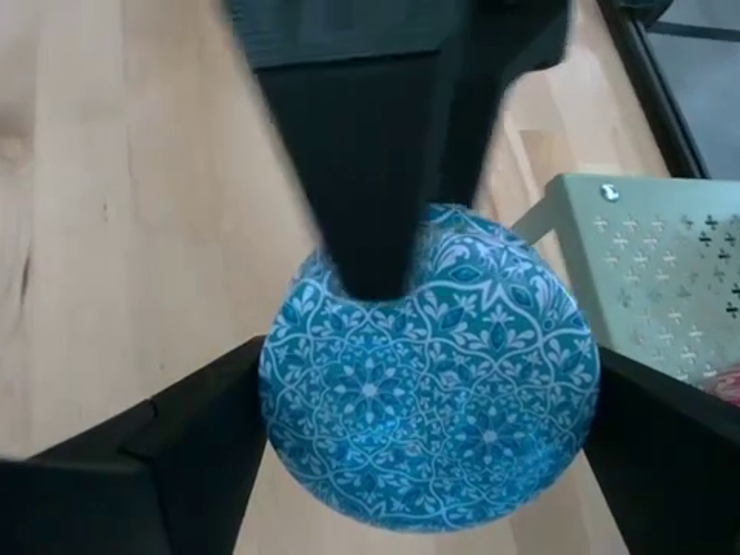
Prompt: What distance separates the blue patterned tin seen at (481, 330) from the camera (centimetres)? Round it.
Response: 8 cm

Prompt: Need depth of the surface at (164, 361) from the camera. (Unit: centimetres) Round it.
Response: 27 cm

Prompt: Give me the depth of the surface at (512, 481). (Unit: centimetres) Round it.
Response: 9 cm

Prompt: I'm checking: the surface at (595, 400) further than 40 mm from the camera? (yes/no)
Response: Yes

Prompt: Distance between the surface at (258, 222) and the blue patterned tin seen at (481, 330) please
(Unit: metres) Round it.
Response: 0.24 m

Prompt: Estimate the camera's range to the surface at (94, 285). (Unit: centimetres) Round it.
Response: 27 cm

